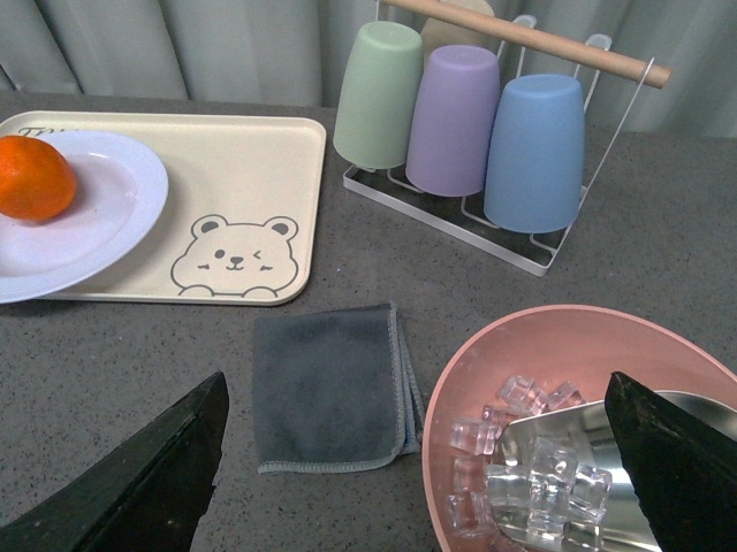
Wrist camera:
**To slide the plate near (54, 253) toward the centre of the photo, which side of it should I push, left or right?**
left

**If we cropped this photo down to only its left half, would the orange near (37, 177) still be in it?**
yes

